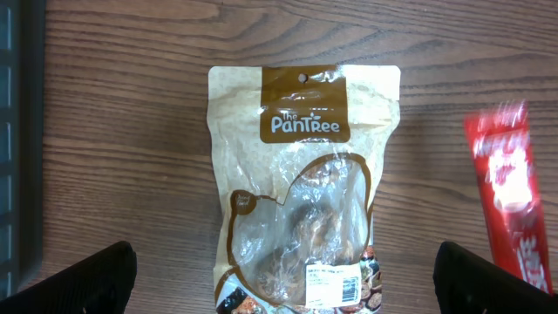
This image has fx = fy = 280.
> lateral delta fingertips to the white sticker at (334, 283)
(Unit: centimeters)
4.6 cm to the right.
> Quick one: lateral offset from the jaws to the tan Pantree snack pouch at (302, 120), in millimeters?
Best guess: 18 mm to the right.
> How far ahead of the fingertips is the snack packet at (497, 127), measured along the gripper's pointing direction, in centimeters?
It's 8.6 cm.
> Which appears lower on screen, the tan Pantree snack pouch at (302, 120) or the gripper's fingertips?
The gripper's fingertips are lower in the picture.
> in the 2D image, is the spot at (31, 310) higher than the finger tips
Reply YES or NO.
NO.
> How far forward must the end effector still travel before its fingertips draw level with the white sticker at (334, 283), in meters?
Roughly 0.094 m.
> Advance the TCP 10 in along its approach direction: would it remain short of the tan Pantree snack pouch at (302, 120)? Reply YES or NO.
NO
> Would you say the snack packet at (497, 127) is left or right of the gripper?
I'd say right.
